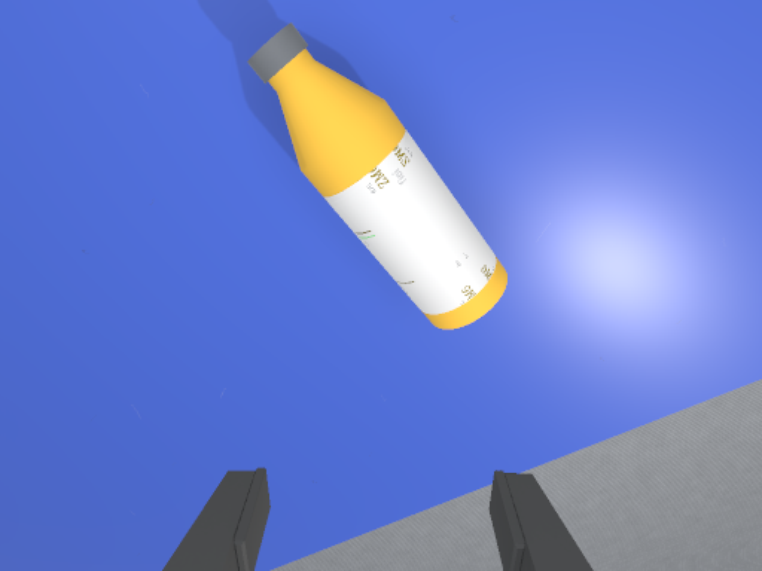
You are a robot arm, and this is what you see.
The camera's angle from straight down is 30 degrees.
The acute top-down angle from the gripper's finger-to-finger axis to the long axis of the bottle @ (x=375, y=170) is 53 degrees.
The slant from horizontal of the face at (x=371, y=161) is 16 degrees.
